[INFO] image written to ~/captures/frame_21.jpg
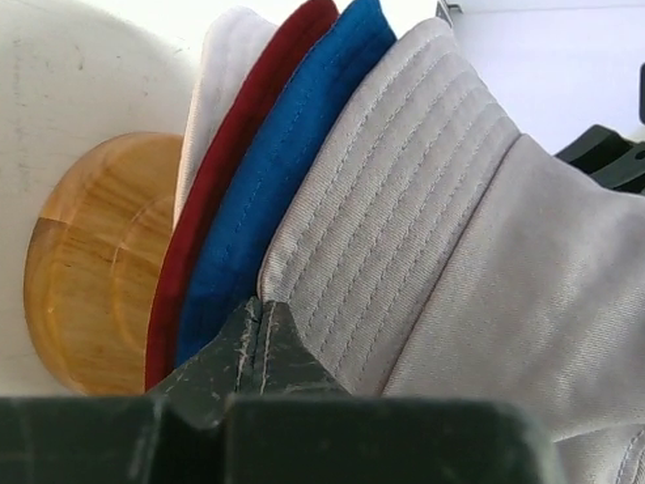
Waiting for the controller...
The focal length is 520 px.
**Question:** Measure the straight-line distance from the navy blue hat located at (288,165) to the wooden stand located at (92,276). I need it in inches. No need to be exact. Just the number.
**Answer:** 6

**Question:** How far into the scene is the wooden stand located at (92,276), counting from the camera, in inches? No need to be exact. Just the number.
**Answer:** 9

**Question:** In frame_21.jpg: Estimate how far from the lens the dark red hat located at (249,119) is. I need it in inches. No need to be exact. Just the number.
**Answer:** 6

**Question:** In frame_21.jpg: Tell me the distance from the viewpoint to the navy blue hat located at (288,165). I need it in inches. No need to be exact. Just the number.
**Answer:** 6

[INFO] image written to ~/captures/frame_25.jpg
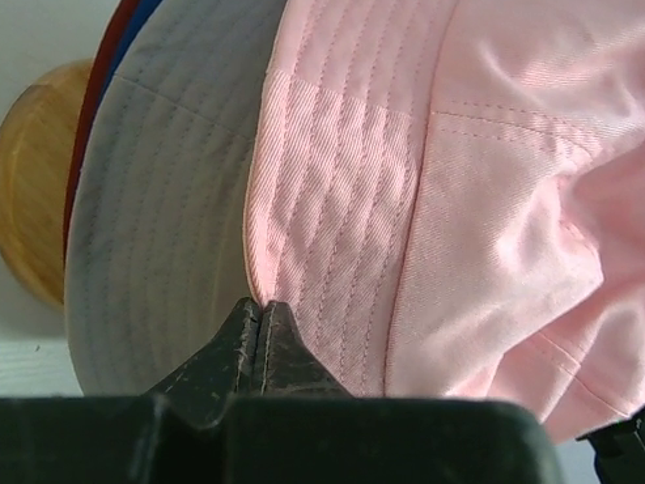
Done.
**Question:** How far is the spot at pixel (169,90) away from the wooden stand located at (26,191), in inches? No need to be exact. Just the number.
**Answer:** 5

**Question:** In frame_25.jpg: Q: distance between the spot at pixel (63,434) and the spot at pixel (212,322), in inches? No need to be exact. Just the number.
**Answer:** 5

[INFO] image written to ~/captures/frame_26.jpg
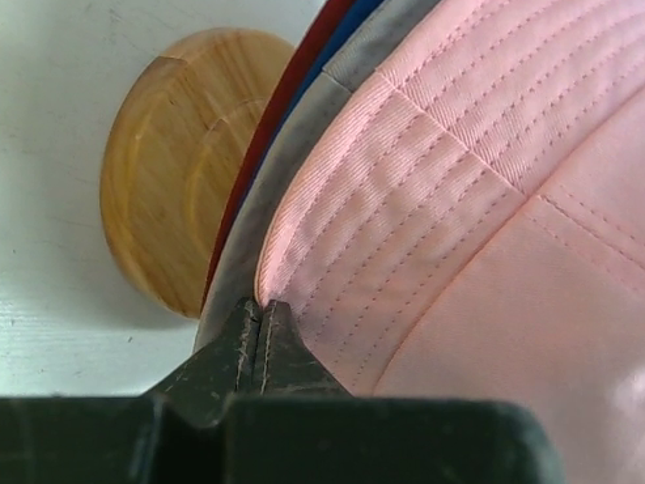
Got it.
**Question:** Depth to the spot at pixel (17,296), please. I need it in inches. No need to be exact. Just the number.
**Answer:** 8

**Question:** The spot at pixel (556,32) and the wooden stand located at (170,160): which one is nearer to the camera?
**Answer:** spot at pixel (556,32)

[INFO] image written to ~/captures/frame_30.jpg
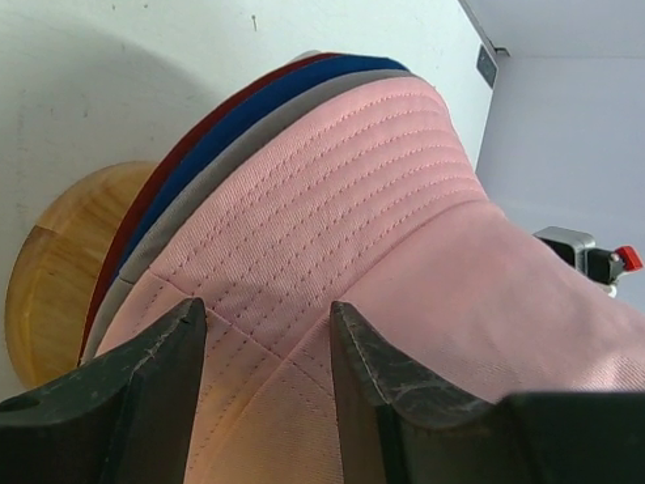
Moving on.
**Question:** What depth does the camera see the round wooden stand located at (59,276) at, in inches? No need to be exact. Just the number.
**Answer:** 9

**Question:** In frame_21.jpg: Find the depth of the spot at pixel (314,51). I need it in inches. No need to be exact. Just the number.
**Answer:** 6

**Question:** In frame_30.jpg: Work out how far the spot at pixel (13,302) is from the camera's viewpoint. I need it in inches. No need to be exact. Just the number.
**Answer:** 9

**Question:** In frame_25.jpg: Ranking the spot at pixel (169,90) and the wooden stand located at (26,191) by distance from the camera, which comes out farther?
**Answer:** wooden stand located at (26,191)

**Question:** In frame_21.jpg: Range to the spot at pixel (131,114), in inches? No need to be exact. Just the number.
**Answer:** 11

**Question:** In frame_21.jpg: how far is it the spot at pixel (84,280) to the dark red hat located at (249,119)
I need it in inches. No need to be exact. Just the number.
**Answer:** 5

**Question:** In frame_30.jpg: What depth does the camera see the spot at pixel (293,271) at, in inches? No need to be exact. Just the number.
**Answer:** 6

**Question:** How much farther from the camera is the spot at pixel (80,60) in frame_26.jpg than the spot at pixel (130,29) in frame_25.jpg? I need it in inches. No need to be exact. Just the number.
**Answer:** 1

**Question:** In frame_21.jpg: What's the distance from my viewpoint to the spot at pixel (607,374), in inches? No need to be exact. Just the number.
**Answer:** 6

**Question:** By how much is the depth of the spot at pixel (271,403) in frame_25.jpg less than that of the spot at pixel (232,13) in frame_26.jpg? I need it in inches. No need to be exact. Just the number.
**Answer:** 9

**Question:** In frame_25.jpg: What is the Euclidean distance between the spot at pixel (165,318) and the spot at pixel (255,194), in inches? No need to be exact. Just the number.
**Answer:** 2

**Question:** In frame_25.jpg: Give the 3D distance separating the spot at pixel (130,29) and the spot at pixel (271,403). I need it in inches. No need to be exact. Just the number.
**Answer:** 7

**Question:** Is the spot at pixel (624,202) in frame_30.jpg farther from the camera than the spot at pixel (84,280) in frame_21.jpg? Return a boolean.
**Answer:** true

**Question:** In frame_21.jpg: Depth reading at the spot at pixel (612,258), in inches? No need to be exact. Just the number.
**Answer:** 6

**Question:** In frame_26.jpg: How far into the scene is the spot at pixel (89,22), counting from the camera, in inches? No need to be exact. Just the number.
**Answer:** 8

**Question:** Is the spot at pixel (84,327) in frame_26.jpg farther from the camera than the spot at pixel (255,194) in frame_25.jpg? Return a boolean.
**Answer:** true

